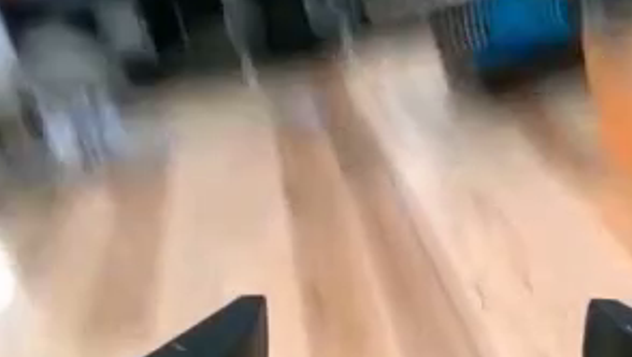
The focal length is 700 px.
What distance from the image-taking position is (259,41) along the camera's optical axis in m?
0.77

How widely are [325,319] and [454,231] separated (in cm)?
10.1

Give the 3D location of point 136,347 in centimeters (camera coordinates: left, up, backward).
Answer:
(10.0, -9.5, -39.5)

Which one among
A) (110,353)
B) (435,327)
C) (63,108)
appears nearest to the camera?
(435,327)

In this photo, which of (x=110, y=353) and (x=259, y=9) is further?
(x=259, y=9)

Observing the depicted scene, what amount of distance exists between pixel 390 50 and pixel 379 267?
393 mm

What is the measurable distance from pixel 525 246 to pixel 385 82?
31.4cm

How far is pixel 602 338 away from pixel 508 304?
0.27m

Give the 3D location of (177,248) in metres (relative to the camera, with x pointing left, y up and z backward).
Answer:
(0.094, -0.048, -0.484)

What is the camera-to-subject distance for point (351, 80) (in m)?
0.70

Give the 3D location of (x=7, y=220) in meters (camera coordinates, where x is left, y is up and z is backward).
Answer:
(0.254, -0.035, -0.592)

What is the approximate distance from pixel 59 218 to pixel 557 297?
1.304 feet

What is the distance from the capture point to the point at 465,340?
1.103ft

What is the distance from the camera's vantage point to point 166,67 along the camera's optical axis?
2.499ft

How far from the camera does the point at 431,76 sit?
660mm

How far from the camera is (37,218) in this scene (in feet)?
1.90

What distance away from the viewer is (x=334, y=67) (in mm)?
743

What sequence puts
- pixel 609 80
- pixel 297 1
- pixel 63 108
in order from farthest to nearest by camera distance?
pixel 297 1
pixel 63 108
pixel 609 80

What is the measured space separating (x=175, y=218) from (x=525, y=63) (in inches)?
11.43

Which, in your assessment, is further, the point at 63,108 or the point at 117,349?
the point at 63,108

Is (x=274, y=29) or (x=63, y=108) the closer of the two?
(x=63, y=108)

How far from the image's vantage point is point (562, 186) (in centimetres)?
43.6

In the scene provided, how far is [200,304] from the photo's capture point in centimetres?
41.9
